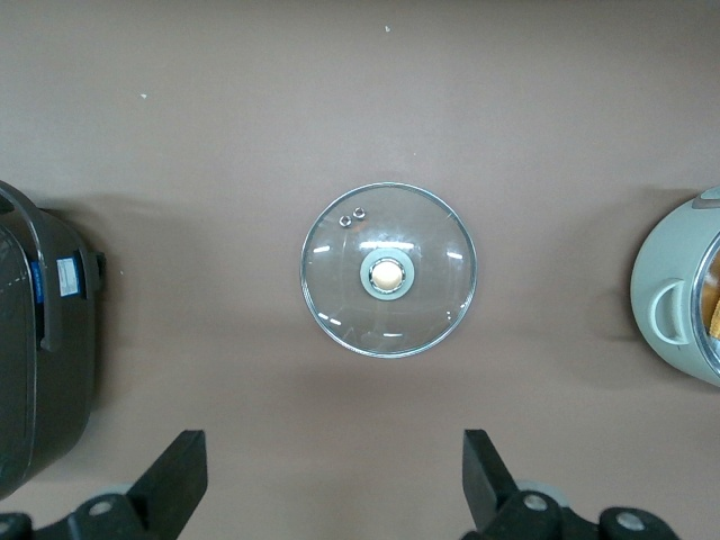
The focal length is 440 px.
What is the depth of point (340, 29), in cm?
57.0
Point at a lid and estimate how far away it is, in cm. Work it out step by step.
Position in the image: (388, 264)
Edge pixels: (300, 270), (476, 270)
Size in pixels = 476 - 300 = 176 px
Physical size: about 24.0 cm
Distance from the camera = focal length * physical size / size in pixels = 440 * 24.0 / 176 = 60.0 cm
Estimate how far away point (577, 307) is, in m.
0.59
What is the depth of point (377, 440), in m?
0.62
